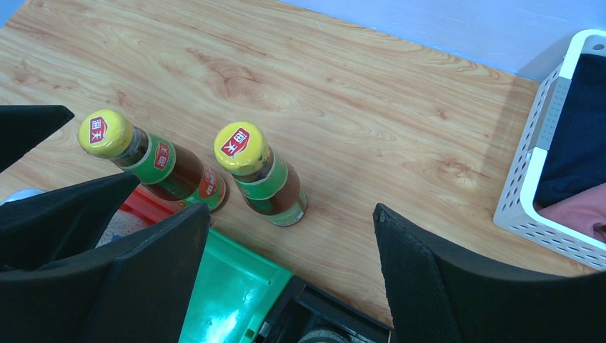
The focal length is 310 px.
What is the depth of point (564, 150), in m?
0.288
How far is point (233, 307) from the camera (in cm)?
28.8
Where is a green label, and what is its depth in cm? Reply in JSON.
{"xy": [152, 168], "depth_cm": 24.0}
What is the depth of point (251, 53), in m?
0.440
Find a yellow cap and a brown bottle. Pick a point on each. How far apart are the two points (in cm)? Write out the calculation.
Yellow cap: at (106, 128), depth ≈ 20.1 cm
Brown bottle: at (266, 178), depth ≈ 21.3 cm
Gap in the image plane ≈ 11.0 cm
Depth gap = 21.3 - 20.1 = 1.2 cm
Distance = sqrt(gap in the image plane^2 + depth gap^2) = sqrt(11.0^2 + 1.2^2) = 11.1 cm
